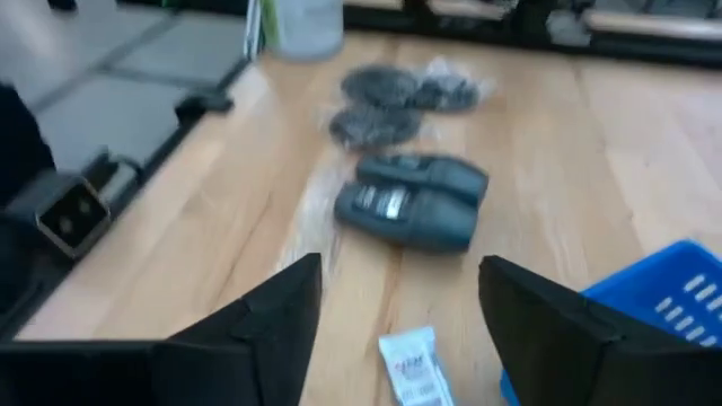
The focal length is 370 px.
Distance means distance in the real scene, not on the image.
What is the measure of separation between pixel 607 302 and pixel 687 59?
1.590 feet

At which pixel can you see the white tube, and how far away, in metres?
(412, 363), 0.217 metres

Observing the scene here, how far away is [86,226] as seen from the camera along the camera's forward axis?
26.7cm

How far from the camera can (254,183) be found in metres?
0.329

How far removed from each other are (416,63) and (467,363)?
1.276 ft

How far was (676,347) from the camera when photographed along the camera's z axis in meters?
0.055

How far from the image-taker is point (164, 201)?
0.312m

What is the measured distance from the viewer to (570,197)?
12.86 inches

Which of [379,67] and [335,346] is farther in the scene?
[379,67]

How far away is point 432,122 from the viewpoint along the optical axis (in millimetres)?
399

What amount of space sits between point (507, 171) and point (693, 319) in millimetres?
173

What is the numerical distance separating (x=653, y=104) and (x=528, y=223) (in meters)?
0.284

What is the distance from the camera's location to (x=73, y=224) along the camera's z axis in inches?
10.13

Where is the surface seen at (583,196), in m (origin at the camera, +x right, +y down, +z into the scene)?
(0.200, -0.007, 0.327)

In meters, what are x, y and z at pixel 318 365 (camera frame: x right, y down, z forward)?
(-0.027, 0.099, 0.224)

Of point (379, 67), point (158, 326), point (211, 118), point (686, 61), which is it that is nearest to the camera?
point (158, 326)

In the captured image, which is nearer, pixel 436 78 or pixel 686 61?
pixel 436 78

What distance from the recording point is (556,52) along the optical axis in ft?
1.722
